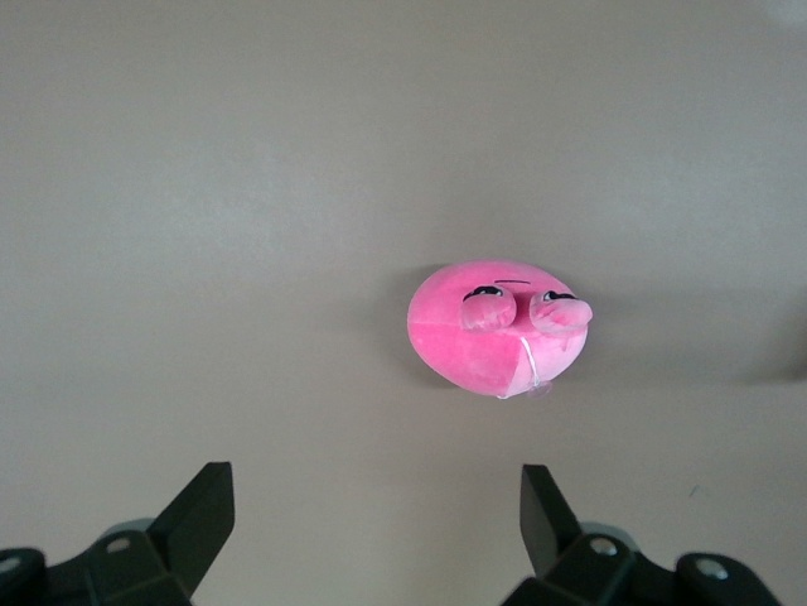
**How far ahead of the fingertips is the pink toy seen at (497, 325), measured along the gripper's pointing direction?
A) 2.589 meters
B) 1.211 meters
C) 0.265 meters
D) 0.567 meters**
C) 0.265 meters

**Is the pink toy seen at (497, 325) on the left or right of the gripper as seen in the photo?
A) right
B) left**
A) right

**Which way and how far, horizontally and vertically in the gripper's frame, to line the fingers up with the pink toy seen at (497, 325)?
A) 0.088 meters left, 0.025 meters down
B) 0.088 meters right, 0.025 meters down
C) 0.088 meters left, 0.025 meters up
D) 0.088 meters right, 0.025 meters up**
D) 0.088 meters right, 0.025 meters up

